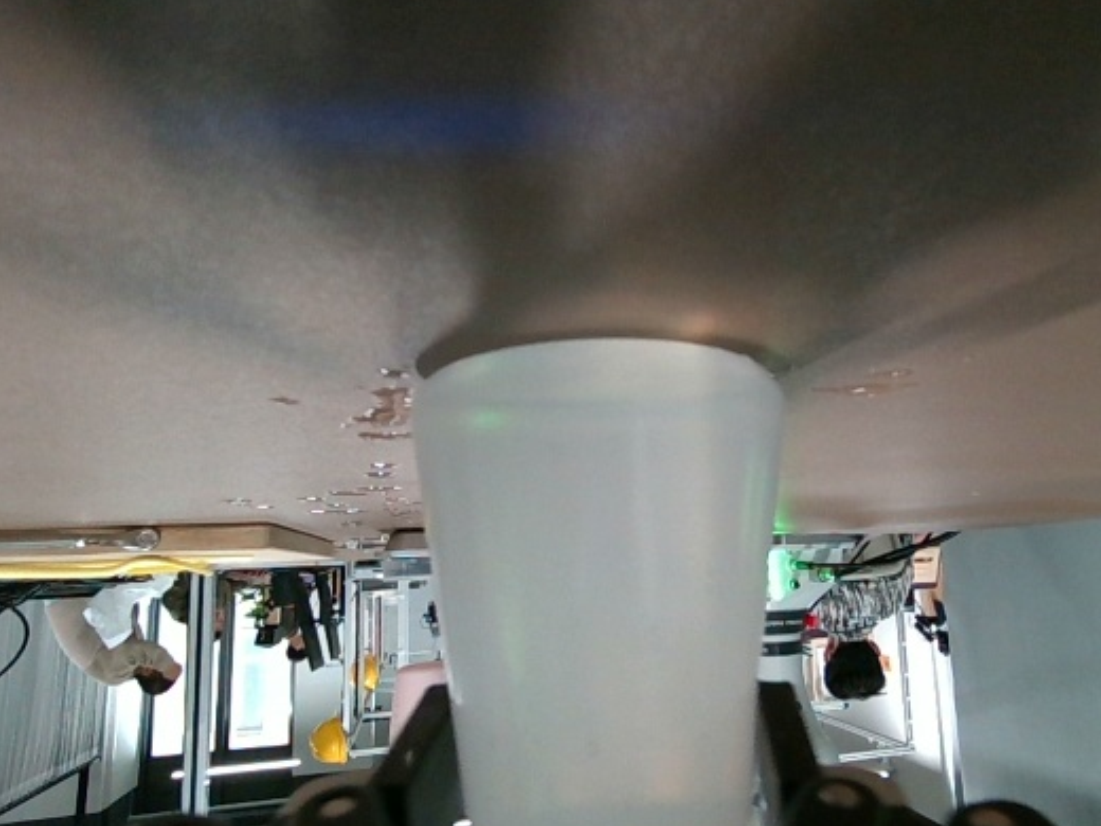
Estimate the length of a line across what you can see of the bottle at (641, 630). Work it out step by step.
Actual span ~ 5.3 cm
Edge pixels: (443, 630), (761, 630)
Span in the image = 761 - 443 = 318 px
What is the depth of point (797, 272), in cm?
10.8
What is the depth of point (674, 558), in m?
0.126
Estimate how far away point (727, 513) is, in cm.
13.1
